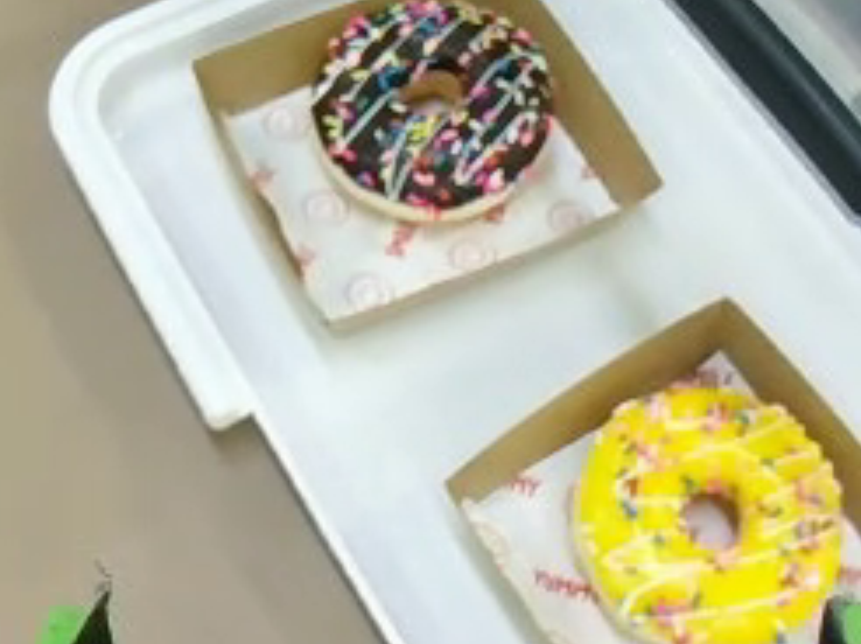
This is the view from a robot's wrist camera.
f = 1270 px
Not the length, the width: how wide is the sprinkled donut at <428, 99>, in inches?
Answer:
3.5 inches.
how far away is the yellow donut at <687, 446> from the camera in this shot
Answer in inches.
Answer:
16.4 inches.
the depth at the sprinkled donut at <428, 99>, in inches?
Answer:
18.9 inches.
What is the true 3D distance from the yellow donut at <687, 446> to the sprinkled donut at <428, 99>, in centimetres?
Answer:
16.4 centimetres.
